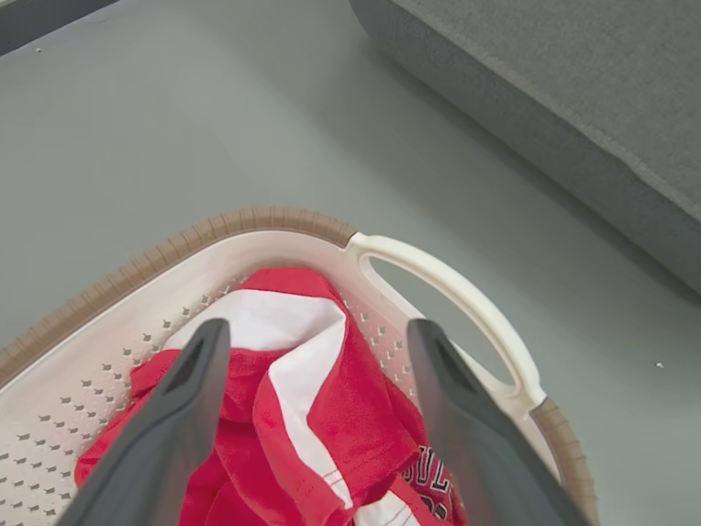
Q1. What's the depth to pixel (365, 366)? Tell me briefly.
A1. In camera coordinates, pixel (365, 366) has a depth of 25.9 centimetres.

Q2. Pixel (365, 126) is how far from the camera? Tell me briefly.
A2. The depth of pixel (365, 126) is 54.0 centimetres.

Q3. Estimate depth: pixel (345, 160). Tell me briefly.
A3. The z-distance from the camera to pixel (345, 160) is 51.4 centimetres.

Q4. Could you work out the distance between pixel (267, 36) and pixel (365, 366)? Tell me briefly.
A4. The 3D distance between pixel (267, 36) and pixel (365, 366) comes to 49.7 centimetres.

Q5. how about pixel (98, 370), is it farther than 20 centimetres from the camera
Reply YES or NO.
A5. YES

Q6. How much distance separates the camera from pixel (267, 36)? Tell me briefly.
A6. The depth of pixel (267, 36) is 59.0 centimetres.

